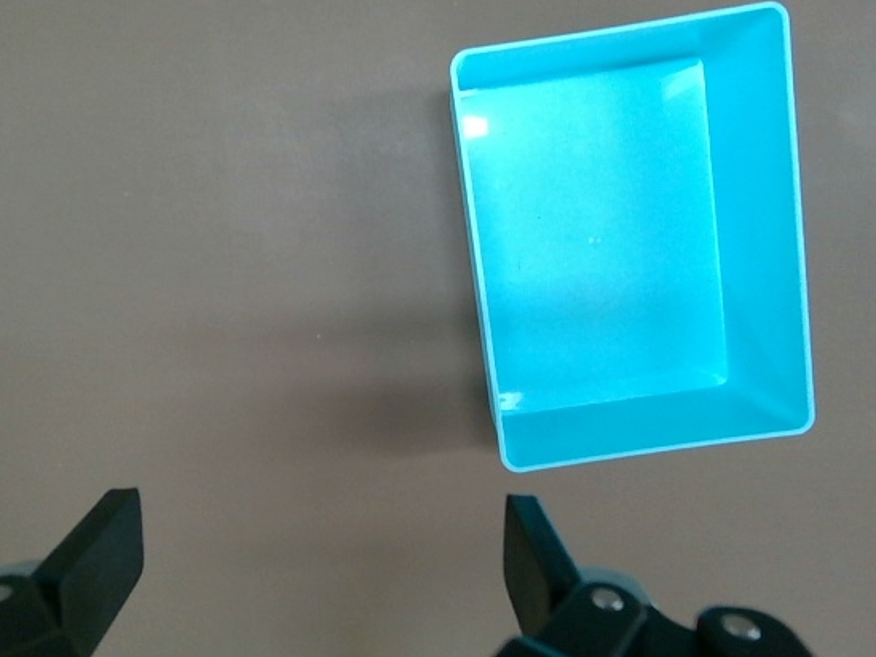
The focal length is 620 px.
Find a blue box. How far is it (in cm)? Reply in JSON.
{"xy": [629, 153], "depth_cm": 54.5}
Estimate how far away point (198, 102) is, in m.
0.55
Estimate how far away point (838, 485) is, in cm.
57.6
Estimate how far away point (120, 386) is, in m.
0.58
